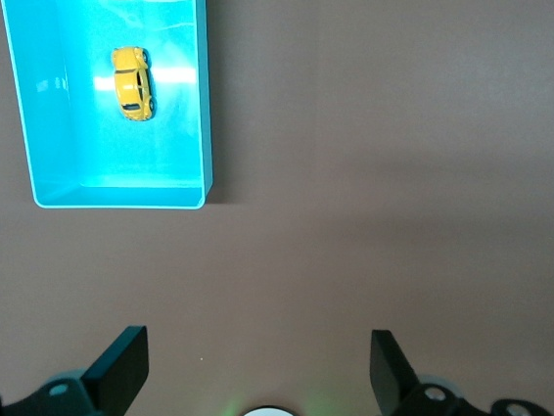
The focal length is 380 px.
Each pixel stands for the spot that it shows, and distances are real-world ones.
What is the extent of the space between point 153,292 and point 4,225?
0.274 meters

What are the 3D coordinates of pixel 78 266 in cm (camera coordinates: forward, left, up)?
(66.2, 34.4, -10.2)

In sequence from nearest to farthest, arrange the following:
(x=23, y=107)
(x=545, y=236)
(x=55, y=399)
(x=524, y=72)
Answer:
(x=55, y=399), (x=23, y=107), (x=524, y=72), (x=545, y=236)

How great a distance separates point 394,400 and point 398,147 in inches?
20.52

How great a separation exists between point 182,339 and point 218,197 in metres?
0.276

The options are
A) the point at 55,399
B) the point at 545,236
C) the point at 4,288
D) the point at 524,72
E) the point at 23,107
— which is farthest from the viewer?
the point at 4,288

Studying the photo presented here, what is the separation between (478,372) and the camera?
68.5cm

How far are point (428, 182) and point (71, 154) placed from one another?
567mm

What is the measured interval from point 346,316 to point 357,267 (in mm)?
94

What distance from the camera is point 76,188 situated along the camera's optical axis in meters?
0.606

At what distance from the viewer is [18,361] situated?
71.6 cm

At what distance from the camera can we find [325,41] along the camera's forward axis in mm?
556

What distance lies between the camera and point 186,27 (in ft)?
1.838

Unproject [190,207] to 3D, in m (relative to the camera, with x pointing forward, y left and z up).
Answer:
(0.531, 0.120, 0.001)

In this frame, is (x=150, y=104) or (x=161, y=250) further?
(x=161, y=250)

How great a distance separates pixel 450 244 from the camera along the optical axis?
62.6 cm

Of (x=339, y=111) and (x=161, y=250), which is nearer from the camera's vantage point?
(x=339, y=111)

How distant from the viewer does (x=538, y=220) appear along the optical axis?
61.0 cm

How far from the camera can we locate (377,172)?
1.973ft

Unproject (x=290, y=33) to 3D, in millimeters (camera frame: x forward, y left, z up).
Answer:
(556, -20, 257)

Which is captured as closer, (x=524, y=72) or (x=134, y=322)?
(x=524, y=72)

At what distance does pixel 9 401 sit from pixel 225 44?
0.780 metres

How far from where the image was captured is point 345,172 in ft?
1.980
